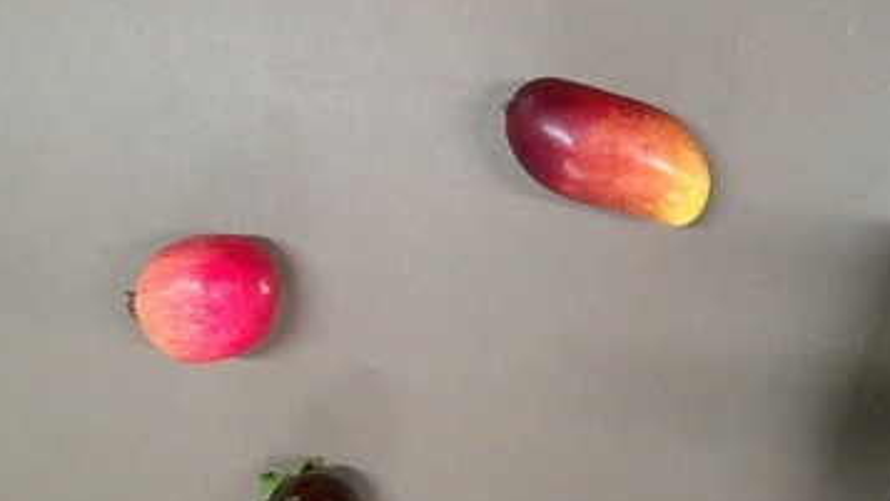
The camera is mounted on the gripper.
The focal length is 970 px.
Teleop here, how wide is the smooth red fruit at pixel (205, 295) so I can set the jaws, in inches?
3
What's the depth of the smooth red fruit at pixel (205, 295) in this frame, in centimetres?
53
